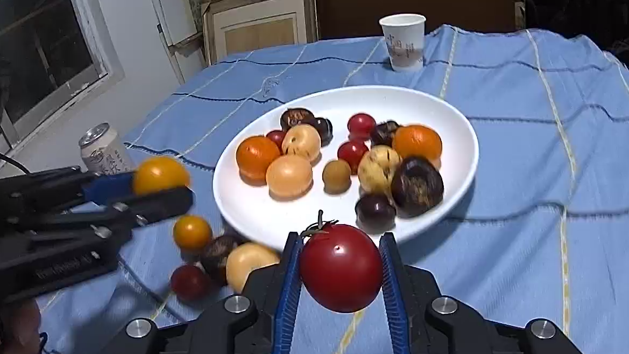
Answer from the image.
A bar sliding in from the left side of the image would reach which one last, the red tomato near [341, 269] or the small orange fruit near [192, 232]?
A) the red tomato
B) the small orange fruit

A)

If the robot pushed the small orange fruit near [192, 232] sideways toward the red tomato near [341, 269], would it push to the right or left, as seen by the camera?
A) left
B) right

B)

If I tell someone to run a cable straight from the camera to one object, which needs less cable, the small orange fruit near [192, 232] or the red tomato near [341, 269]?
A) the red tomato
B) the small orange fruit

A)

